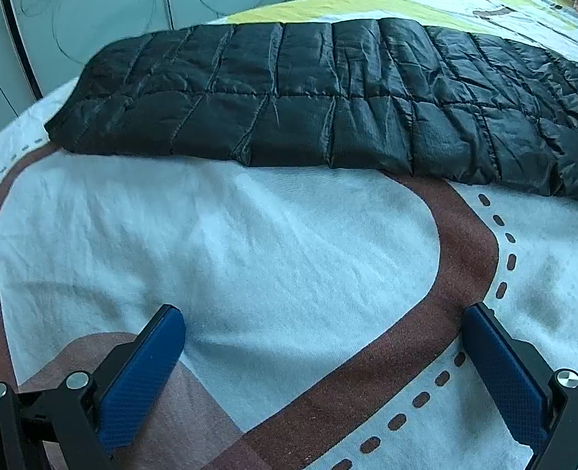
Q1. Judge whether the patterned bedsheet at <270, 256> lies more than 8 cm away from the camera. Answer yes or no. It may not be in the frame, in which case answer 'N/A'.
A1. Yes.

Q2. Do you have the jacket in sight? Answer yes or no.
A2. Yes.

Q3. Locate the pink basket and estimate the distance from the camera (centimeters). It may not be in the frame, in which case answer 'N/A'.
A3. N/A

